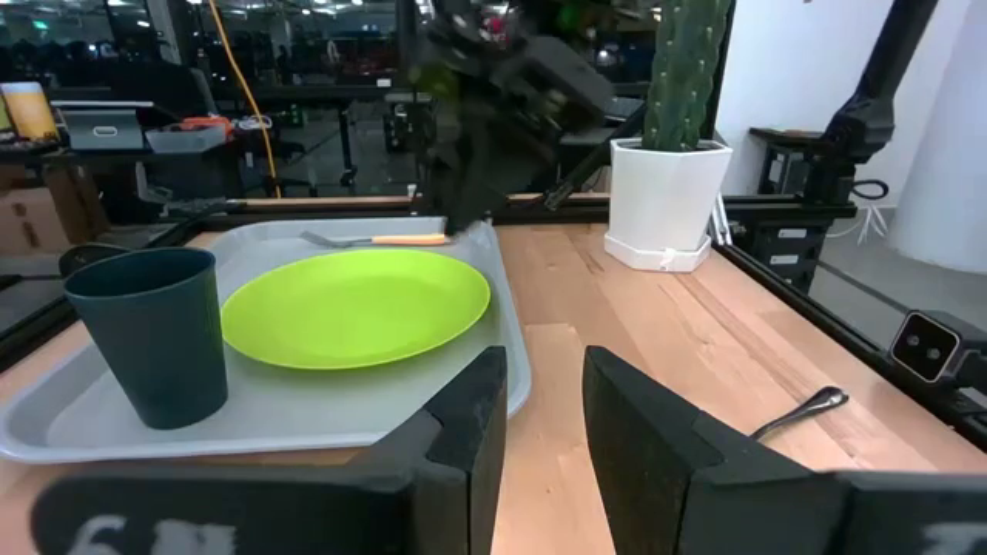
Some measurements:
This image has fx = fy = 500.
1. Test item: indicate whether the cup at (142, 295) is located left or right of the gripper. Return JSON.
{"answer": "left"}
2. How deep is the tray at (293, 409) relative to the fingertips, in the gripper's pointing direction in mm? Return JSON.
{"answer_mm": 205}
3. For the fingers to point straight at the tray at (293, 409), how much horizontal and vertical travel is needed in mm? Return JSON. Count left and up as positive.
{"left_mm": 156, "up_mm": -150}
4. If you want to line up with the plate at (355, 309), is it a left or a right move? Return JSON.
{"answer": "left"}
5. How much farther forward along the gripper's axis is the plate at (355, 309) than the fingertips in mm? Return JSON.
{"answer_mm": 353}
